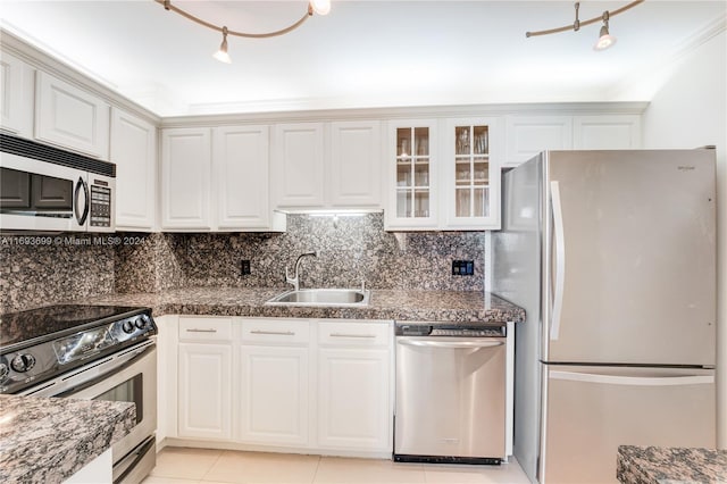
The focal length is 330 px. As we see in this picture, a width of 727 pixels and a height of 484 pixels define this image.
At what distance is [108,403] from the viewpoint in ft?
2.16

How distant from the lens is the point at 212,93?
2672 millimetres

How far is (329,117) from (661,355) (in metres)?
2.40

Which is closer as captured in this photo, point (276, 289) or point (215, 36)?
point (215, 36)

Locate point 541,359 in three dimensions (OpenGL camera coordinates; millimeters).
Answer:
(946, -626, -1732)

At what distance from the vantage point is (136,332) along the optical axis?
176 cm

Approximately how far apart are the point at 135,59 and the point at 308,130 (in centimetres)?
122

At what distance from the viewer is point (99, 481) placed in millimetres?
605

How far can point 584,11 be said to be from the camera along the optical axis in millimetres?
1731

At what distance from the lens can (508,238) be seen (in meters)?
2.18

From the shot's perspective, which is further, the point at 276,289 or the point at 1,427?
the point at 276,289

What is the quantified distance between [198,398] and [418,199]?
1.96 meters

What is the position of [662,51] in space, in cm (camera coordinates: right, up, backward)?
(188, 120, -205)

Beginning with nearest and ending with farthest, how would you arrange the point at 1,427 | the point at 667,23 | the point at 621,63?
the point at 1,427 < the point at 667,23 < the point at 621,63

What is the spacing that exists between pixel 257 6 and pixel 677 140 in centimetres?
255

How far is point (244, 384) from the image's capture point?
2025 millimetres

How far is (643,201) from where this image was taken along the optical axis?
1662 mm

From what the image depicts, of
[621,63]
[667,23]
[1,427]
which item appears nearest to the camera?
[1,427]

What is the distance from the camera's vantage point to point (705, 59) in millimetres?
1808

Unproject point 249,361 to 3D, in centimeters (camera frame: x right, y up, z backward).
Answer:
(-71, -74, -202)

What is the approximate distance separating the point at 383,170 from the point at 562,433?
1.87 m

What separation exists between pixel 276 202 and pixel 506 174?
65.4 inches

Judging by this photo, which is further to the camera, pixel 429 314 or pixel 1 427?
pixel 429 314
